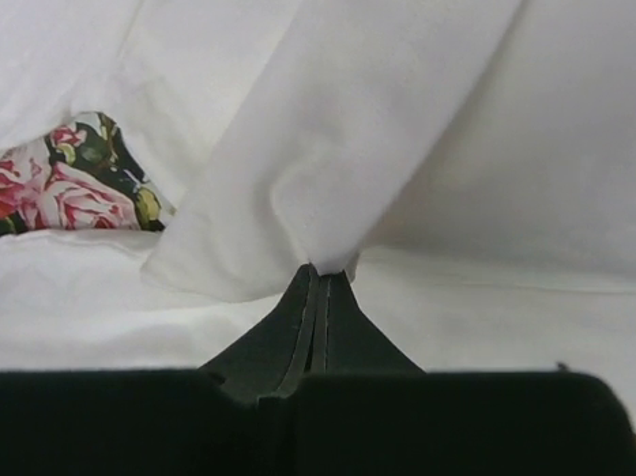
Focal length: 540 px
roses pixel:
<36, 188>
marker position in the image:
marker not found
